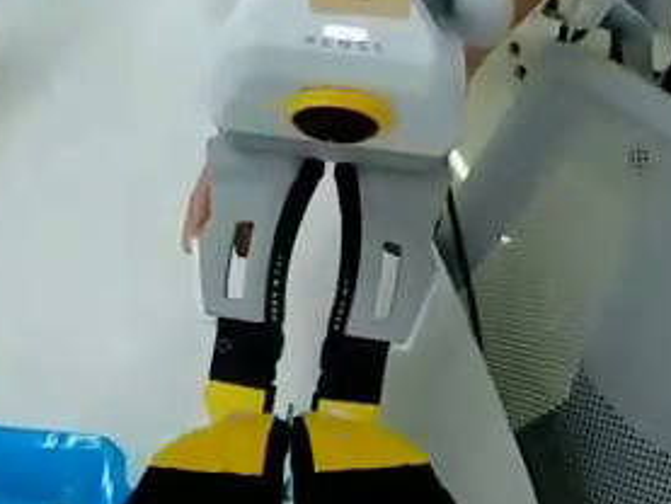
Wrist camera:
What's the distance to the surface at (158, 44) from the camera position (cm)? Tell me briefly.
The z-distance from the camera to the surface at (158, 44) is 59.8 cm.
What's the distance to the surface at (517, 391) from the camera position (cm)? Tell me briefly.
The z-distance from the camera to the surface at (517, 391) is 30.0 cm.
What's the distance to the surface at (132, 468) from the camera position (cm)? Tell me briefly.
The z-distance from the camera to the surface at (132, 468) is 22.5 cm.
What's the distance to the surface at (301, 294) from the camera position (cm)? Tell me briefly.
The z-distance from the camera to the surface at (301, 294) is 31.7 cm.
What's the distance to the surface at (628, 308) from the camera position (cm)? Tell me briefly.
The z-distance from the camera to the surface at (628, 308) is 25.7 cm.
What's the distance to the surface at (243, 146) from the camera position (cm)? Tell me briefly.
The z-distance from the camera to the surface at (243, 146) is 16.8 cm.
